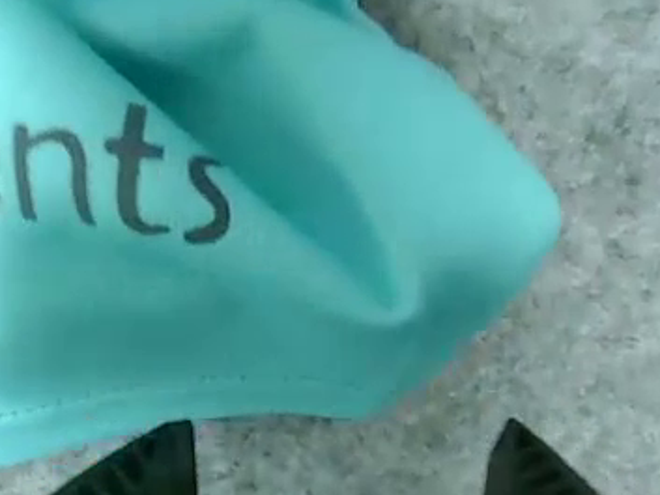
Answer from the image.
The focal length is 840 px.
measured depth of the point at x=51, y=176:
5.4 in
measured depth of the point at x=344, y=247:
6.0 in
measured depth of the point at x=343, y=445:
6.5 in
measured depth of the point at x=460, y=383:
6.6 in
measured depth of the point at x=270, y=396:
6.2 in
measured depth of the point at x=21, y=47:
5.3 in
